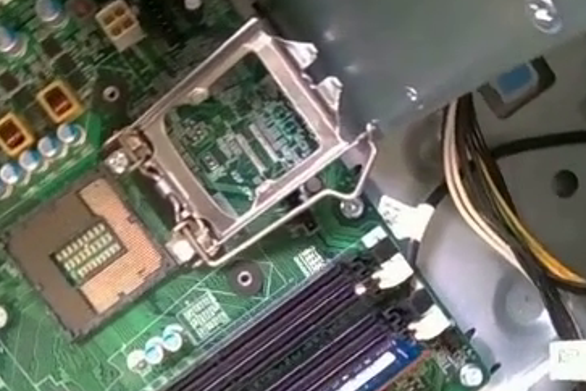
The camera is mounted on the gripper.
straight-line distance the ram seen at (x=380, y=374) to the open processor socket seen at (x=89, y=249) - 102 millimetres
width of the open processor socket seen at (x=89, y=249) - 39 millimetres
